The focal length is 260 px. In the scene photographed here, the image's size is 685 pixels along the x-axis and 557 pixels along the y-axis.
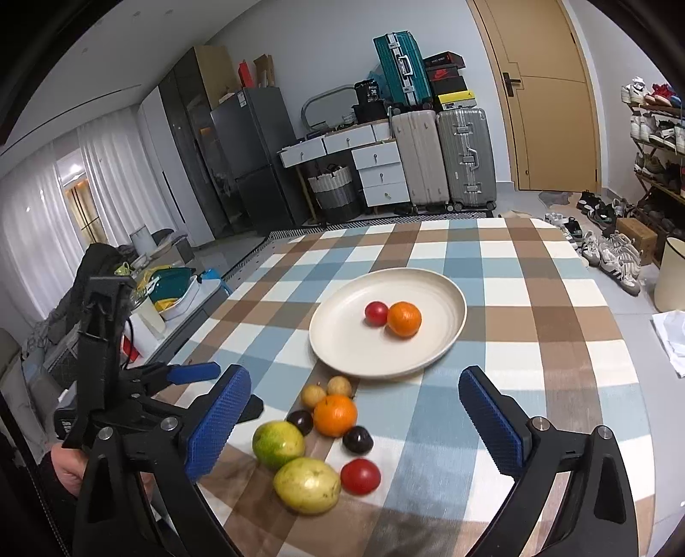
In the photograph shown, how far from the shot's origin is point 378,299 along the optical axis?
419 mm

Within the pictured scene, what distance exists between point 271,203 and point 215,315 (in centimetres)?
227.9

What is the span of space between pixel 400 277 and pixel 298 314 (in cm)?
18.6

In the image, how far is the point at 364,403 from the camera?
27.6 centimetres

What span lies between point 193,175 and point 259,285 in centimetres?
329.3

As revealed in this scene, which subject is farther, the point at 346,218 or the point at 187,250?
the point at 346,218

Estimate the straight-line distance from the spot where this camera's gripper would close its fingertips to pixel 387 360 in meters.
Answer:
0.19

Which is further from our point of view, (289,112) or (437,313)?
(289,112)

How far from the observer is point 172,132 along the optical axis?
2355 mm

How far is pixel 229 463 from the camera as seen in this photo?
0.24 m

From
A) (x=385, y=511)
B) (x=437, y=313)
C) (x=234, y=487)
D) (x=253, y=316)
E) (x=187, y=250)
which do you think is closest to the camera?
(x=385, y=511)

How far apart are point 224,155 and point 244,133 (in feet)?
1.98

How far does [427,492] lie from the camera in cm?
17.6

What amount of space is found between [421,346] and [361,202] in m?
2.31

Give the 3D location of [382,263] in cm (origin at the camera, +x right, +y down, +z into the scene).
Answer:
(5.6, -6.7, 52.3)

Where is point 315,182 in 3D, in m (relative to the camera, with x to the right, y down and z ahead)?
(-0.358, -1.042, 2.229)

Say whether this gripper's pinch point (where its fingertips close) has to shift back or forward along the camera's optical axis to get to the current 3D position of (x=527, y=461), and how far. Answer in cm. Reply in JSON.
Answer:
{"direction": "back", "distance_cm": 7.5}

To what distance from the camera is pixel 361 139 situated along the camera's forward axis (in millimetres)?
1882

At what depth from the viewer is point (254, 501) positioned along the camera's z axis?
19.6cm

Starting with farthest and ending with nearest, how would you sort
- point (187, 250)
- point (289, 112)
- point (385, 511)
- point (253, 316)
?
point (289, 112) → point (187, 250) → point (253, 316) → point (385, 511)

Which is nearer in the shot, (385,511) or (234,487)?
(385,511)

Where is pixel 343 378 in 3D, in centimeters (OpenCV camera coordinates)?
(-1.2, 9.2, 28.5)

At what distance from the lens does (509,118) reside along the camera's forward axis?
172.4 centimetres

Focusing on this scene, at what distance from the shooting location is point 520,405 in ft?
0.70

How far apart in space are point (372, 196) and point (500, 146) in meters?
1.39

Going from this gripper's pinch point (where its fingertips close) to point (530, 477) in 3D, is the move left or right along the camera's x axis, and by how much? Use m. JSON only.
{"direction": "right", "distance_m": 0.044}

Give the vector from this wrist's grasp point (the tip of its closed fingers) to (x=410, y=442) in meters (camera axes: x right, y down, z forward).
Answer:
(0.053, 0.105, 0.094)
